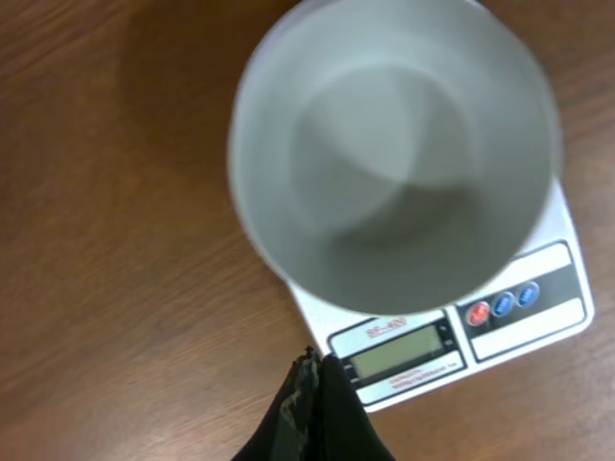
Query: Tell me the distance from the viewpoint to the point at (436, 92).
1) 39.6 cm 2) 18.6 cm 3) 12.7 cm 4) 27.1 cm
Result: 2
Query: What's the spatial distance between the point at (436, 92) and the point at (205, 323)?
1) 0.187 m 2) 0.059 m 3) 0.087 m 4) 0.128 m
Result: 1
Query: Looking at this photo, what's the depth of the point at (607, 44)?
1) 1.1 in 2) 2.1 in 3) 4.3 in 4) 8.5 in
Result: 4
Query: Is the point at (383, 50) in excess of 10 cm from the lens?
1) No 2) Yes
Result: 2
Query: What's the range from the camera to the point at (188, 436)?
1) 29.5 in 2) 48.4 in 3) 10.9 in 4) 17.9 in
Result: 3
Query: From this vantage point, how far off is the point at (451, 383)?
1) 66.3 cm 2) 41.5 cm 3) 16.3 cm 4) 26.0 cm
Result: 4
